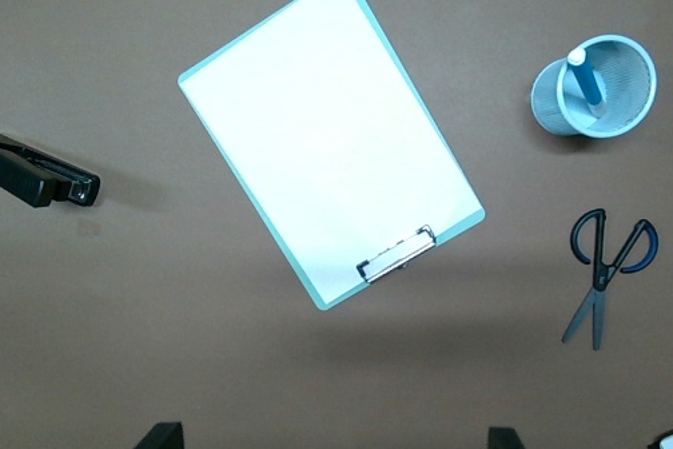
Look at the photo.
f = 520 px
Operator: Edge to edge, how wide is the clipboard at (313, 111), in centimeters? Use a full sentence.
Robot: The clipboard at (313, 111) is roughly 22 cm across.
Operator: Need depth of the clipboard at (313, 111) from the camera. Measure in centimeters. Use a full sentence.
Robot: The depth of the clipboard at (313, 111) is 57 cm.
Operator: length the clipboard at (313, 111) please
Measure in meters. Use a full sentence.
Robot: Tip to tip, the clipboard at (313, 111) measures about 0.31 m.
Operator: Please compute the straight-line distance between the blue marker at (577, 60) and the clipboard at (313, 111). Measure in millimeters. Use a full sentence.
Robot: The estimated distance from the clipboard at (313, 111) to the blue marker at (577, 60) is 274 mm.
